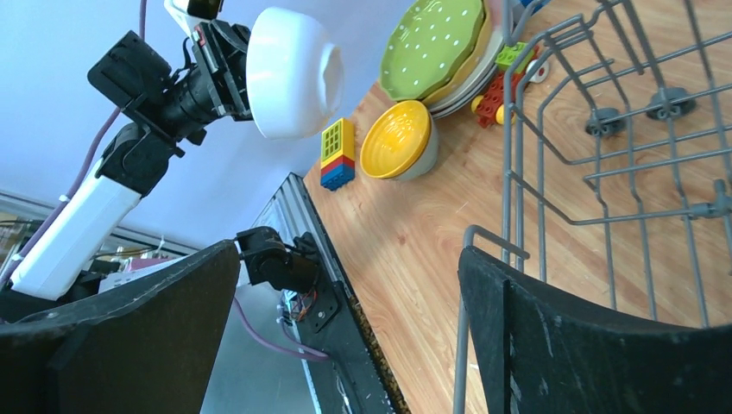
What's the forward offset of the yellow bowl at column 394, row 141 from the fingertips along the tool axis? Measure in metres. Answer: The yellow bowl at column 394, row 141 lies ahead of the gripper tips, along the gripper axis, by 0.352 m.
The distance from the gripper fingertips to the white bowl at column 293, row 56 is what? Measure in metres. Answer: Distance from the claw tips to the white bowl at column 293, row 56 is estimated at 0.184 m.
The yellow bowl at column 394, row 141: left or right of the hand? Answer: The side of the gripper that the yellow bowl at column 394, row 141 is on is the right.
